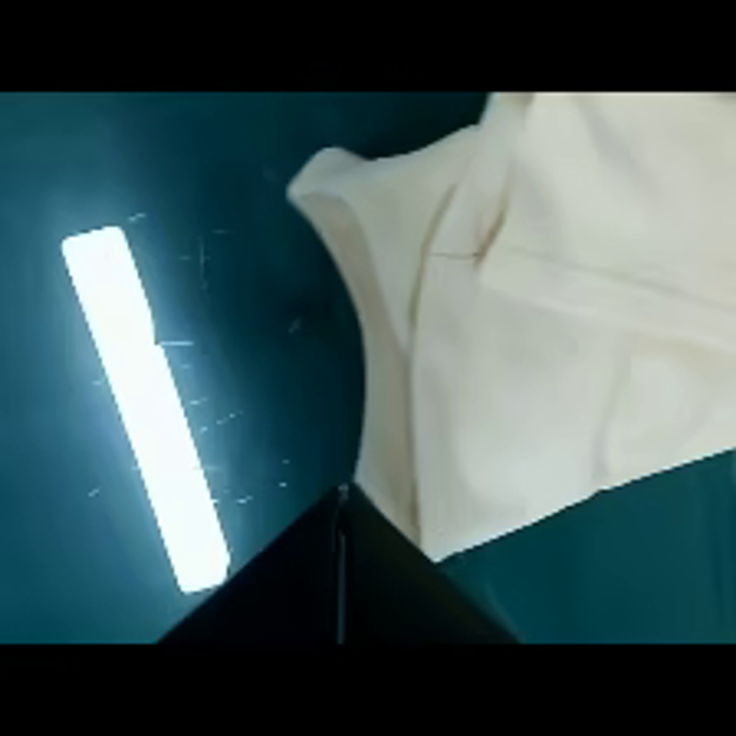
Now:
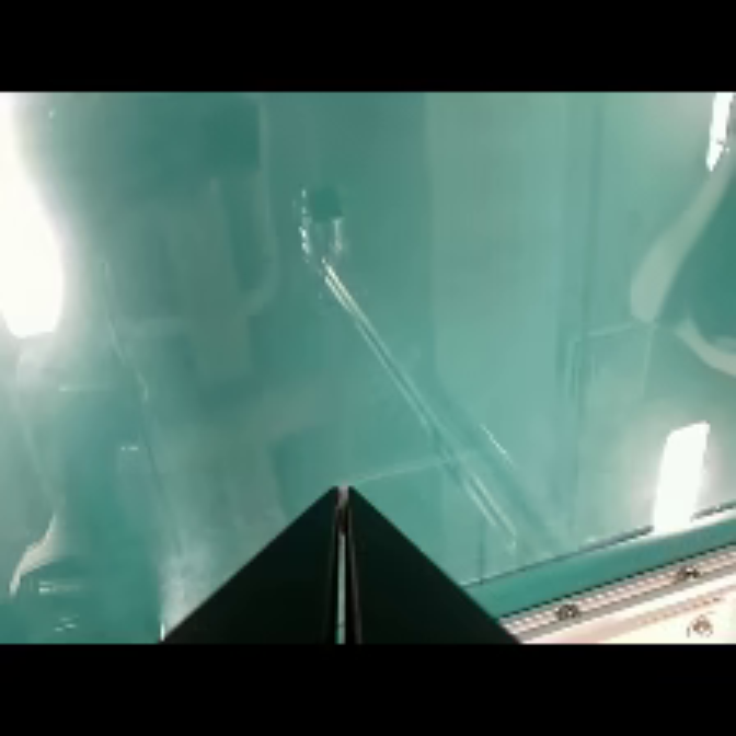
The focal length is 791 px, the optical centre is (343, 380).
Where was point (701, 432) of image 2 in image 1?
out of view
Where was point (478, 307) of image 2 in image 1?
out of view
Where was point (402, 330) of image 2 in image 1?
out of view
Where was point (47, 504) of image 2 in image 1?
out of view
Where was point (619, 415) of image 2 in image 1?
out of view
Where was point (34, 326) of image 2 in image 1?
out of view
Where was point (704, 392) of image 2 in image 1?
out of view
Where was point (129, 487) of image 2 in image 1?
out of view
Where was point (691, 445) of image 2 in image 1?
out of view
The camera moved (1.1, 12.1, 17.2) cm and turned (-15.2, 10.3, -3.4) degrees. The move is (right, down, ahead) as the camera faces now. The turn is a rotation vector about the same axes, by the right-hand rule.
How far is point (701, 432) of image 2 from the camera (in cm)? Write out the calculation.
In image 1: out of view, so can't triangulate
Depth by eye ~ 38.3 cm
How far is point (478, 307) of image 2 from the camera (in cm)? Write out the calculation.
In image 1: out of view, so can't triangulate
Depth by eye ~ 31.5 cm
